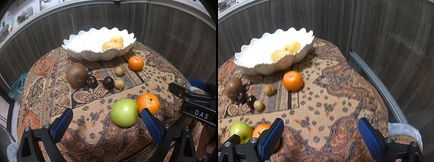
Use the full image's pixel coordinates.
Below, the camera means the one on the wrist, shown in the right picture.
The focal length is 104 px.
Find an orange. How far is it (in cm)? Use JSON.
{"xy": [292, 80], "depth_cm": 20.8}
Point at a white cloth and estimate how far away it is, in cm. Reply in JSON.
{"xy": [402, 132], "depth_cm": 15.1}
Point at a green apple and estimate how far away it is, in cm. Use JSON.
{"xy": [241, 132], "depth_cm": 11.8}
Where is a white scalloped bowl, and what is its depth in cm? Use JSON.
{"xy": [264, 68], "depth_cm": 21.1}
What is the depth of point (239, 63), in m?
0.238
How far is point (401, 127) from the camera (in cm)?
16.7
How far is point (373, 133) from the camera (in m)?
0.079
